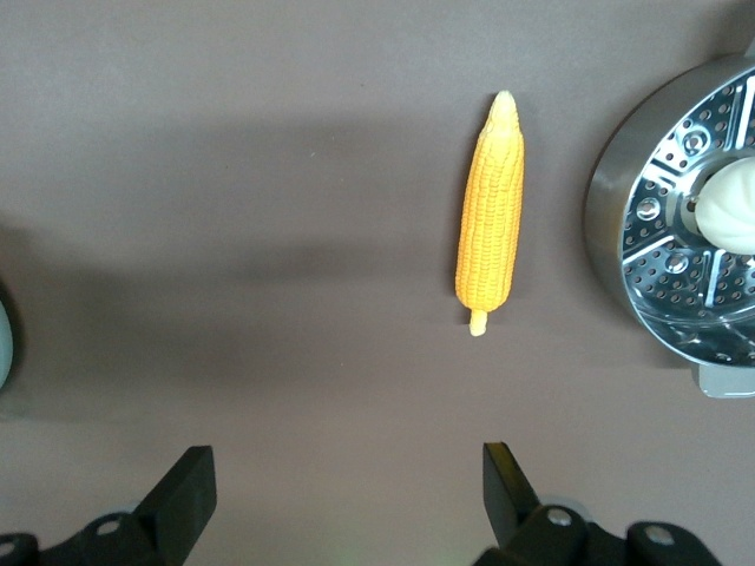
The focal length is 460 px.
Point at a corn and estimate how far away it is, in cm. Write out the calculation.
Position in the image: (491, 217)
Endpoints: (478, 334), (505, 91)
Size in pixels = √((505 - 478)² + (334 - 91)²) = 244 px
Real size ≈ 20.8 cm
Depth = focal length · real size / size in pixels = 460 · 20.8 / 244 = 39.2 cm
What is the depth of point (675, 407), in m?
0.470
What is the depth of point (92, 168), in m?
0.421
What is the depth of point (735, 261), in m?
0.408
